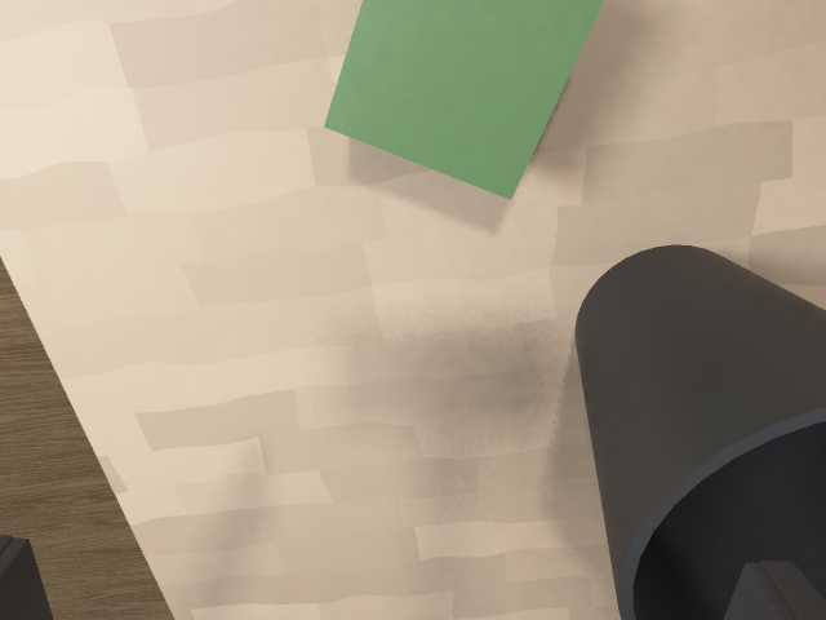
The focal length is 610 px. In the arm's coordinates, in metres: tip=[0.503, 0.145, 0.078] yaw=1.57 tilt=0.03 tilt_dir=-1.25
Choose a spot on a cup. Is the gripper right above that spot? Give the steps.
Cup: pixel (693, 406)
Spot straight below the gripper: (415, 255)
Gap right in the image ≈ 0.060 m
Gap up in the image ≈ 0.007 m, ignoring height (the point only appears below the landing spot because of the viewpoint)
Image right, in the arm's axes = (cos(yaw), sin(yaw)) = (cos(1.57), sin(1.57)) = (0.001, 1.000)
Image up, in the arm's axes = (-sin(yaw), cos(yaw)) = (-1.000, 0.001)
Move = gap right · image right + gap up · image up = 0.060 · (0.001, 1.000) + 0.007 · (-1.000, 0.001) = (-0.007, 0.060) m
Target = tip + move = (0.503, 0.145) + (-0.007, 0.060) = (0.496, 0.205) m
Length of the move = √((-0.007)² + 0.060²) = 0.060 m
Lined up (within 0.02 m)? 0.060 ≥ 0.02, so no
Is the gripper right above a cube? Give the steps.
Cube: pixel (460, 82)
Spot straight below the gripper: (415, 255)
Gap right in the image ≈ 0.009 m
Gap up in the image ≈ 0.063 m
Image right, in the arm's axes = (cos(yaw), sin(yaw)) = (cos(1.57), sin(1.57)) = (0.001, 1.000)
Image up, in the arm's axes = (-sin(yaw), cos(yaw)) = (-1.000, 0.001)
Move = gap right · image right + gap up · image up = 0.009 · (0.001, 1.000) + 0.063 · (-1.000, 0.001) = (-0.063, 0.009) m
Target = tip + move = (0.503, 0.145) + (-0.063, 0.009) = (0.440, 0.154) m
Length of the move = √((-0.063)² + 0.009²) = 0.064 m
Lined up (within 0.02 m)? 0.064 ≥ 0.02, so no
